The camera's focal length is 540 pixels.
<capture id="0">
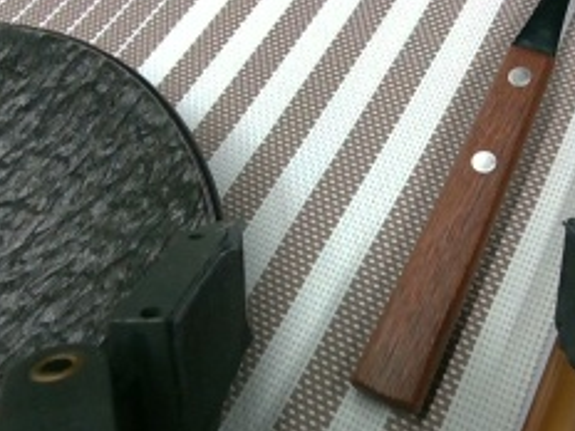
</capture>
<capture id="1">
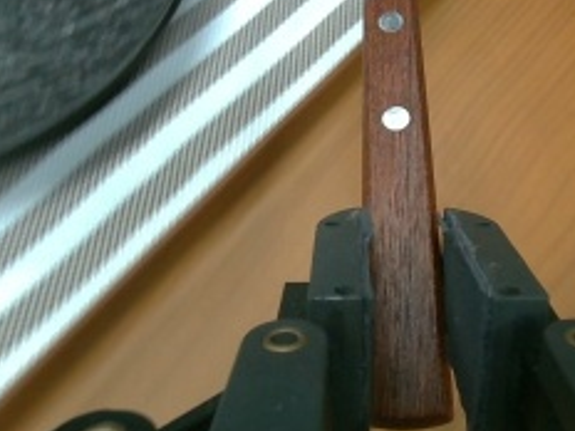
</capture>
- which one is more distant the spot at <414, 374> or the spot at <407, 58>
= spot at <407, 58>
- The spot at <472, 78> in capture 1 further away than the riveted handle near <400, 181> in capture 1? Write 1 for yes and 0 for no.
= 1
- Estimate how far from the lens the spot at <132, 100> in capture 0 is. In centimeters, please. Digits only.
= 15.3
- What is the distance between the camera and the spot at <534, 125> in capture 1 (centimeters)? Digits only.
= 18.2
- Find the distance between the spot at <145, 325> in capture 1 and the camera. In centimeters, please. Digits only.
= 16.6
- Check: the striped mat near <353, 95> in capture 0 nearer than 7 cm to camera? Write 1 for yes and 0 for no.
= 0
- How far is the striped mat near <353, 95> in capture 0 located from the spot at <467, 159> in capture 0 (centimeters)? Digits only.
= 4.9
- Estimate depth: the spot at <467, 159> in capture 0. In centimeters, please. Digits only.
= 13.1
